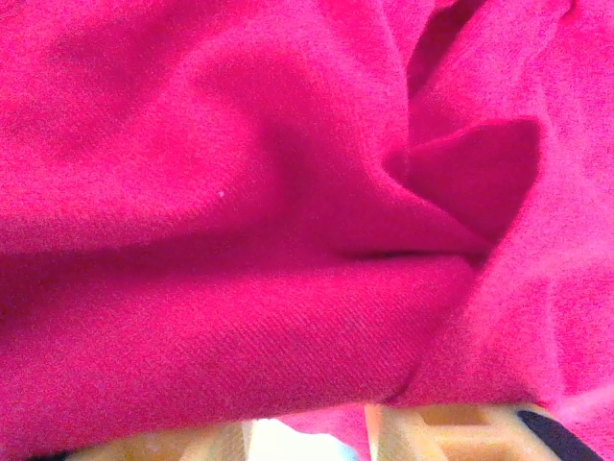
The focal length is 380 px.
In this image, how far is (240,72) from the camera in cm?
7.4

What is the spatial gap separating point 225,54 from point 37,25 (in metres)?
0.033

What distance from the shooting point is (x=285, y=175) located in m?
0.076

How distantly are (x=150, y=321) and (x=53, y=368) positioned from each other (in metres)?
0.016

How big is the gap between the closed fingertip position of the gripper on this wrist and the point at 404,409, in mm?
34

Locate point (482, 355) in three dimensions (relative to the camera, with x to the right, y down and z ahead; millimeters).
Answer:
(31, 22, 66)

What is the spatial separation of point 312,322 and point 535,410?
4.1 cm

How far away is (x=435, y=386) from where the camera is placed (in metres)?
0.065

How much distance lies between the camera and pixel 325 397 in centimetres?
6.4

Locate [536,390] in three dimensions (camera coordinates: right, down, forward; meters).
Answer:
(0.042, 0.029, 0.068)

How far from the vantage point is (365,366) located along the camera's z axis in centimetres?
6.3

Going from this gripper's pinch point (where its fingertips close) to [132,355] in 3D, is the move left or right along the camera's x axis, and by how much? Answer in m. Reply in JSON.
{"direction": "left", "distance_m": 0.028}

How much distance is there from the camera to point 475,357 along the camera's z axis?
0.214ft

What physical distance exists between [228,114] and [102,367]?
49 mm

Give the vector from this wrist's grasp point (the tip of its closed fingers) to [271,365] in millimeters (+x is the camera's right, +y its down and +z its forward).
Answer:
(-7, -8, -35)

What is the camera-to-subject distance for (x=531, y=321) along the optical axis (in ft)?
0.227

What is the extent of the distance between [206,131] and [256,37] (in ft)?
0.068

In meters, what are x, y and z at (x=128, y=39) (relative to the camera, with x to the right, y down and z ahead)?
(-0.034, -0.036, 0.071)

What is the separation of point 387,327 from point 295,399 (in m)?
0.020

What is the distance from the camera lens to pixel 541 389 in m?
0.068

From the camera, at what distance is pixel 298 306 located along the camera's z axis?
0.064m
